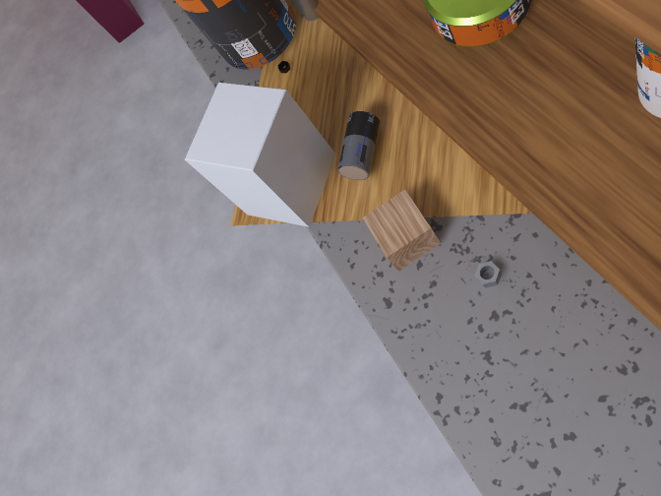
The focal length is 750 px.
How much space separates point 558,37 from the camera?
0.583m

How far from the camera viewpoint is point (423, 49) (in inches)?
24.77

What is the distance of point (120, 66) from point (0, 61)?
0.380m

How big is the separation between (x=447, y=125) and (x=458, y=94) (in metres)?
0.029

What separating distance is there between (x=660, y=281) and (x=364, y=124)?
0.256 metres

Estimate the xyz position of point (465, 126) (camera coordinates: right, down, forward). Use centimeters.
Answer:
(10.6, -9.5, 58.4)

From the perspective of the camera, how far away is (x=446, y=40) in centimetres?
62.4

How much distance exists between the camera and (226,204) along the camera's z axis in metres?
1.443

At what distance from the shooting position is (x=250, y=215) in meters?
0.643

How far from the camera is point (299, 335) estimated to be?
1274 mm

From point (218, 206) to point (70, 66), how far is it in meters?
0.611

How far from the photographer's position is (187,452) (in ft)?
4.171

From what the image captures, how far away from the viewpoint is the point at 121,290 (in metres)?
1.460

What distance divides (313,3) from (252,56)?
0.074 meters

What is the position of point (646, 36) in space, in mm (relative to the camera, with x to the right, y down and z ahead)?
(97, -65, 225)

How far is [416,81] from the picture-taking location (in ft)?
2.032

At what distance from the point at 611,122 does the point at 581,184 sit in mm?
53

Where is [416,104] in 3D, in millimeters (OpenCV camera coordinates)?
(71, -118, 616)
